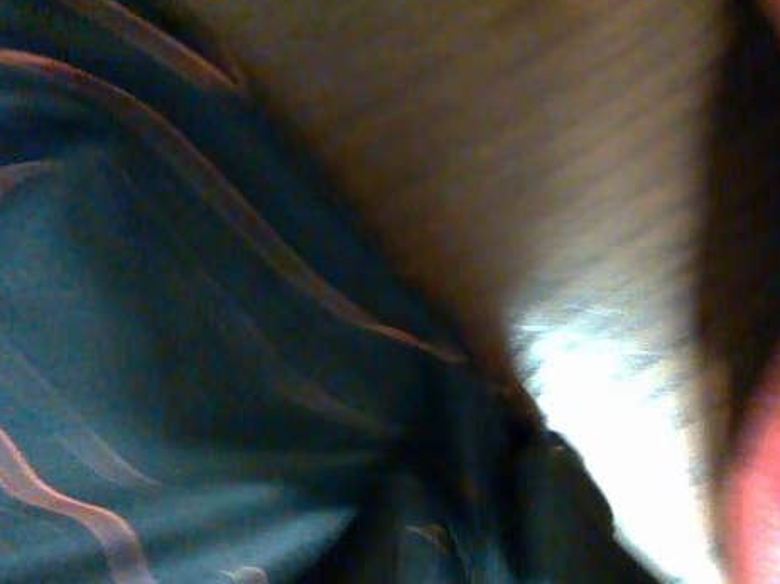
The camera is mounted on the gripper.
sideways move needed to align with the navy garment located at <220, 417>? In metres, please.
0.039 left
